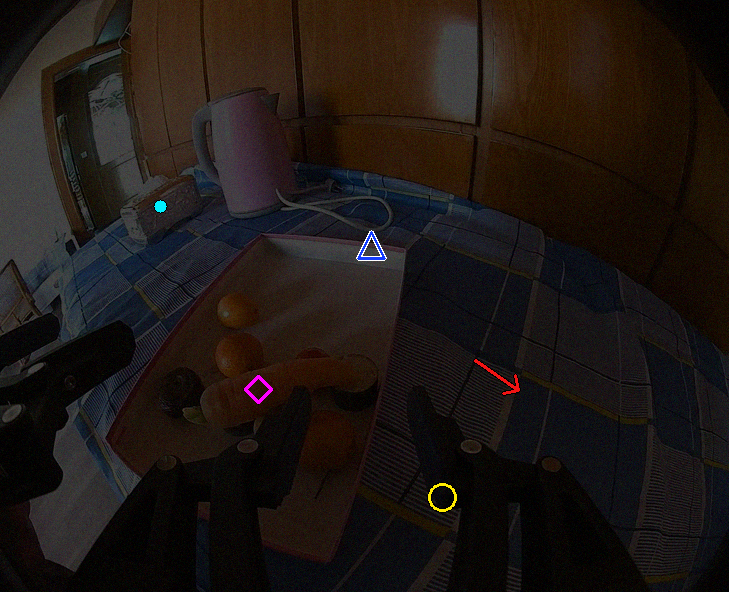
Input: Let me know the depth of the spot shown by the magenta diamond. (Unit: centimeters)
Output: It's roughly 15.5 cm from the lens.
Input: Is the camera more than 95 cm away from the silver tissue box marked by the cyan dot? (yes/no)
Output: No.
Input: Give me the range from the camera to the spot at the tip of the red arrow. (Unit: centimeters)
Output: Roughly 20.5 cm from the viewpoint.
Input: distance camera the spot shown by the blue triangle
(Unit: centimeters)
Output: Maybe 31.0 cm.
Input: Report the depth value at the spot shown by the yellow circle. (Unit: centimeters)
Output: Maybe 6.5 cm.
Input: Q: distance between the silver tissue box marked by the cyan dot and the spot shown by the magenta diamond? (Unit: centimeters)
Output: Roughly 51.6 cm in a straight line.
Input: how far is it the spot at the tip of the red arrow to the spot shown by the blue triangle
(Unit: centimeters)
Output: They're about 21.5 cm apart.
